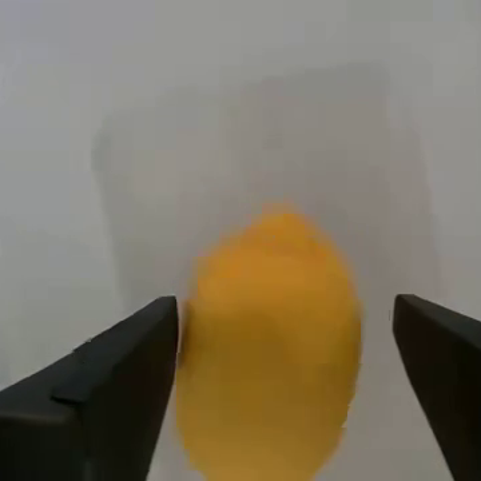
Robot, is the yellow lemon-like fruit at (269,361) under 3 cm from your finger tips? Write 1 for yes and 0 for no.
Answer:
1
